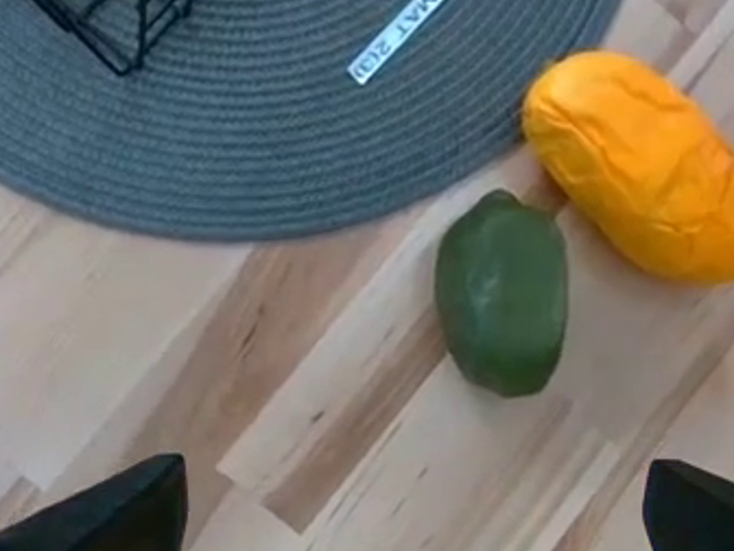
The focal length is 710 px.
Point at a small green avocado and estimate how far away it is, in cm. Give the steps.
Position in the image: (503, 294)
Edges: (502, 189), (502, 396)
Span in the image = 396 - 189 = 207 px
Physical span: about 7.9 cm
Distance from the camera = focal length * physical span / span in the image = 710 * 7.9 / 207 = 27.1 cm
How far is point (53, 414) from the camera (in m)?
0.27
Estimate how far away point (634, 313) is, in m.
0.31
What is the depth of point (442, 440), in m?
0.29
